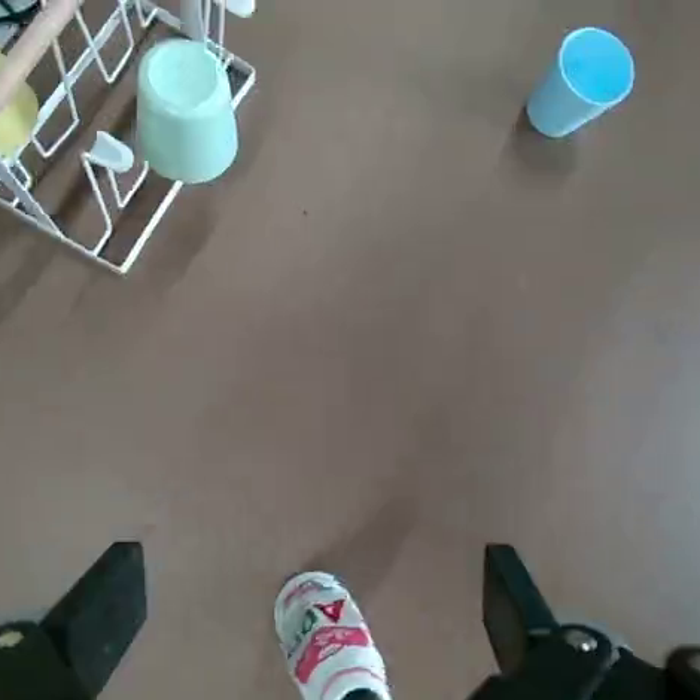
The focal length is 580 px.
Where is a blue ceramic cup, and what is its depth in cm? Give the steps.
Location: (186, 127)
Endpoints: (187, 40), (187, 182)
Apparent size = 182 - 40 = 142 px
Real size ≈ 9.8 cm
Distance = focal length · real size / apparent size = 580 · 9.8 / 142 = 40.0 cm
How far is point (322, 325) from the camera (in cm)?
53.5
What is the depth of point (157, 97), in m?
0.364
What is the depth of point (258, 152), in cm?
53.9
